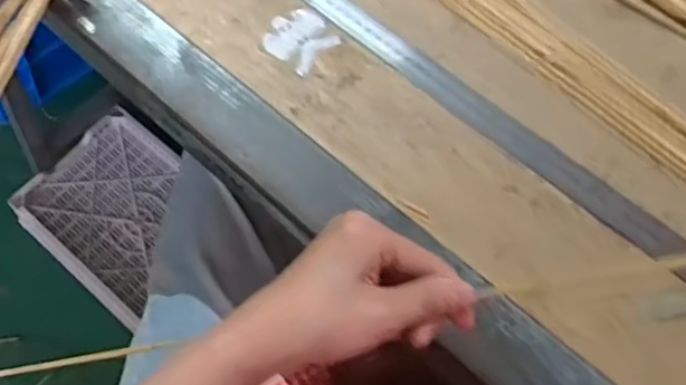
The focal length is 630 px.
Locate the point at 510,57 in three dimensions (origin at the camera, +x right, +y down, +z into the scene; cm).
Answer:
(12.9, -11.1, 54.2)

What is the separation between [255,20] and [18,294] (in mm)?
755

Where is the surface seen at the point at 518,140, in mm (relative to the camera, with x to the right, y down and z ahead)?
(125, -42, 510)

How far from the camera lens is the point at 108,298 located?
96.4 centimetres

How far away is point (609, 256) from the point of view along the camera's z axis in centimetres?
48.6

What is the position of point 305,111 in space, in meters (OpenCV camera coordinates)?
(-0.031, -0.063, 0.483)

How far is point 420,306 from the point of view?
0.35 meters

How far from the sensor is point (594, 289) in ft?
1.56

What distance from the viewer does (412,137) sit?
0.49 m

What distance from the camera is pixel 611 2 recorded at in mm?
592

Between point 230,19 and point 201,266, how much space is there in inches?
8.51

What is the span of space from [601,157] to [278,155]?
245 mm

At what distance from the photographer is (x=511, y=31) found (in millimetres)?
548

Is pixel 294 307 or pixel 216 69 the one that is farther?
pixel 216 69

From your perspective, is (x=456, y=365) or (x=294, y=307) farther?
(x=456, y=365)

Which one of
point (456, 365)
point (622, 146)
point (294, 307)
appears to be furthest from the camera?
point (622, 146)

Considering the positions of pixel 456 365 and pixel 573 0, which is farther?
pixel 573 0

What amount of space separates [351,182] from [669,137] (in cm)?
24.9

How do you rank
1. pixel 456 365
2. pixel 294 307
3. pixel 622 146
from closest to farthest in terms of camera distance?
pixel 294 307 < pixel 456 365 < pixel 622 146

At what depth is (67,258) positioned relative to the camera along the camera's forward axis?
0.96 m

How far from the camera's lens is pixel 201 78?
46.5 cm

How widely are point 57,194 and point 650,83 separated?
837mm

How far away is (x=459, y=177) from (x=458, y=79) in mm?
89
